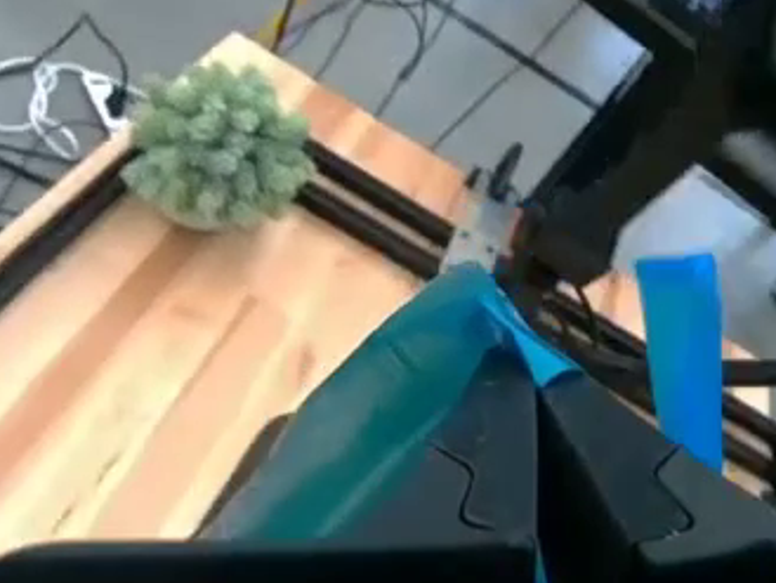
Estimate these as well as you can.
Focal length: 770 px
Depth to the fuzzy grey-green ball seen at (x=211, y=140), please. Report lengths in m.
0.592 m or so.
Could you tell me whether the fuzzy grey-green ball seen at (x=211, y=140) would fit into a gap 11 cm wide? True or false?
false
